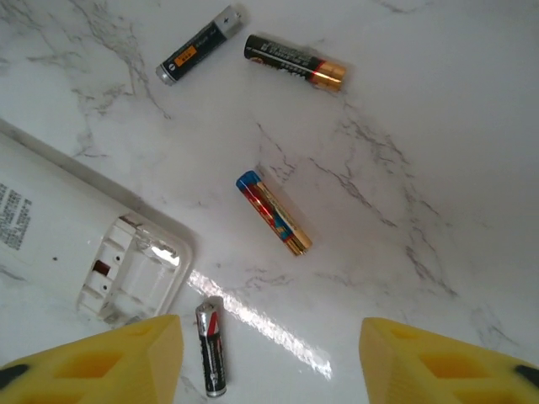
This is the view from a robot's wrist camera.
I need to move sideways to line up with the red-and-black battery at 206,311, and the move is 30 mm left.
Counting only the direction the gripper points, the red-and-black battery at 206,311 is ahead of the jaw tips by 47 mm.
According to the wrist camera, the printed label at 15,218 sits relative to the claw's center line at 3 mm up.
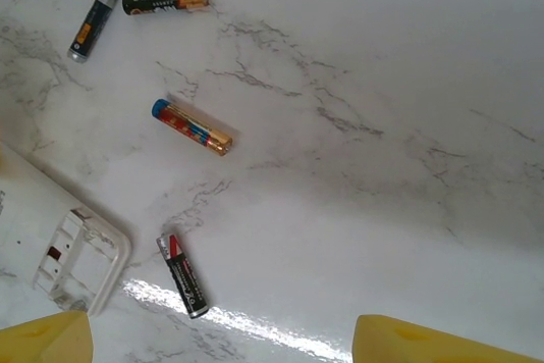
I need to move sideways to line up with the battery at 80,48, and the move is 75 mm left.
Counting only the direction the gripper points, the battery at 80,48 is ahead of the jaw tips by 148 mm.
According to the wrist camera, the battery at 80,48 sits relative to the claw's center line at 47 mm up.
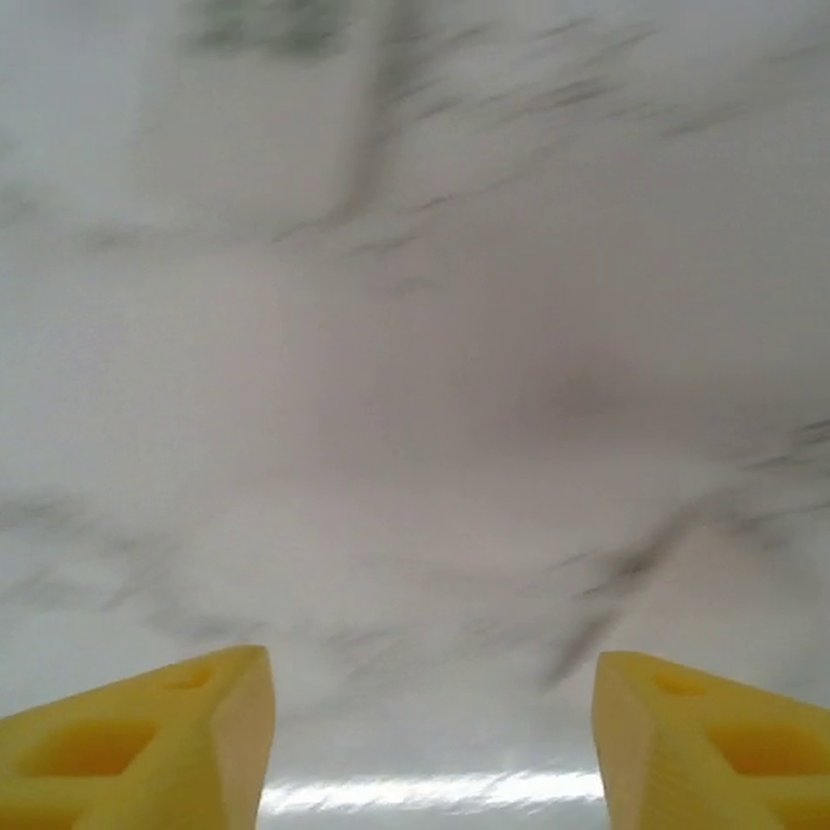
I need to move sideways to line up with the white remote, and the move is 45 mm left.
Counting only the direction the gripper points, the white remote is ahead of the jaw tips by 124 mm.
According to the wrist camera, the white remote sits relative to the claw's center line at 78 mm up.
